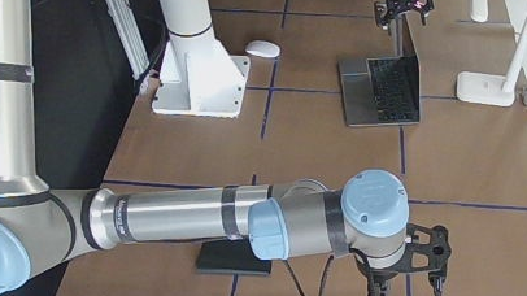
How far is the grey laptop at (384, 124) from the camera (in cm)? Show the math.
True size ~ 20.4 cm
Opposite edges: (349, 126), (419, 122)
Size in pixels = sqrt((419 - 349)**2 + (126 - 122)**2) = 70 px
Focal length ~ 480 px
Distance = focal length * true size / size in pixels = 480 * 20.4 / 70 = 139.9 cm
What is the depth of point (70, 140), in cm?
127.5
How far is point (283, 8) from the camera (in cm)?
172.9
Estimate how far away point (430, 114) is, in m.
1.42
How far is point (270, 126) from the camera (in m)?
1.39
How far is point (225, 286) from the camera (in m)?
1.10
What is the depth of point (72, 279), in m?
1.11
